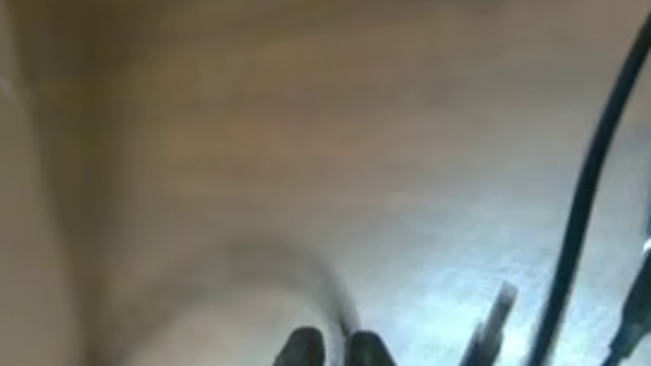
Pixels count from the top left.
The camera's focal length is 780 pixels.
From the viewpoint of this photo, the surface at (642, 218) is 29.8 centimetres away.
Measured in 3D, the distance from the surface at (642, 218) to the surface at (283, 271) is 27.5 centimetres.
Of the surface at (274, 139) and the surface at (70, 92), the one sitting further away is the surface at (70, 92).
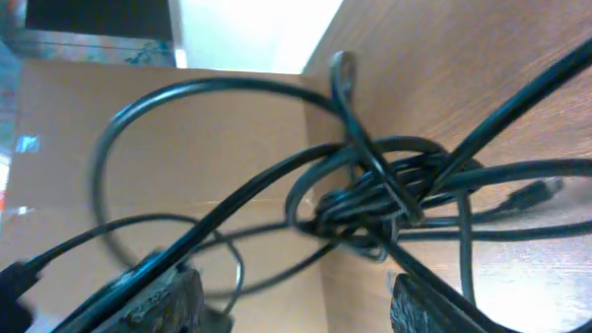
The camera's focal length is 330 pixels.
From the viewpoint of this photo, the surface at (75, 113) is 86.3 centimetres away.
Measured in 3D, the distance from the surface at (553, 93) to the surface at (252, 65) is 83.3 centimetres.
Of the surface at (435, 114) and the surface at (154, 80), the one sitting further away is the surface at (154, 80).
